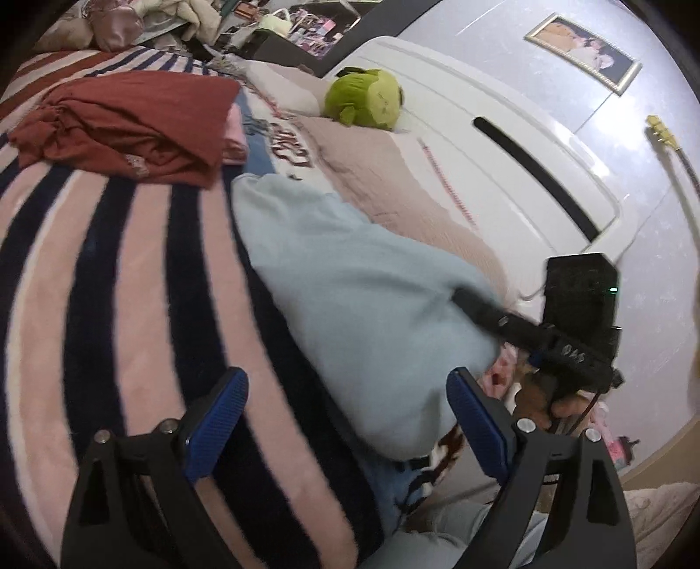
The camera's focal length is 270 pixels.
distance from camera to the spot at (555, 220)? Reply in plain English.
Depth: 56.2 cm.
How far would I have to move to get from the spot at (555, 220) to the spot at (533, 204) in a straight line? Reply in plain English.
It's about 8.0 cm.
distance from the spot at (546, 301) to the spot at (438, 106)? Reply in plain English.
Close to 89.7 cm.
